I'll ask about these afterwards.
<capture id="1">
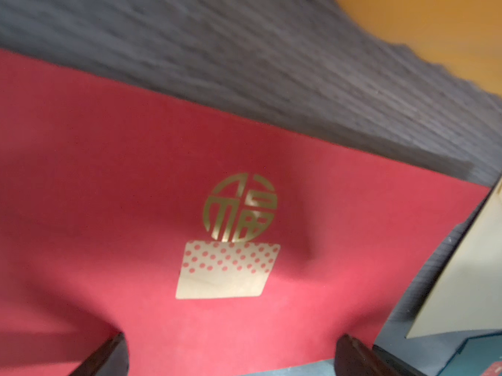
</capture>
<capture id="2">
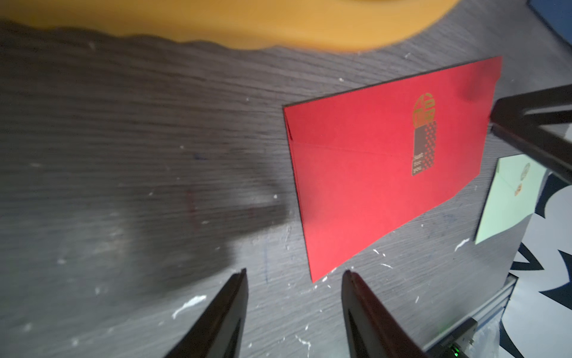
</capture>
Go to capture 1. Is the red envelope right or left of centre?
left

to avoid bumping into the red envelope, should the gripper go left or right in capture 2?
left

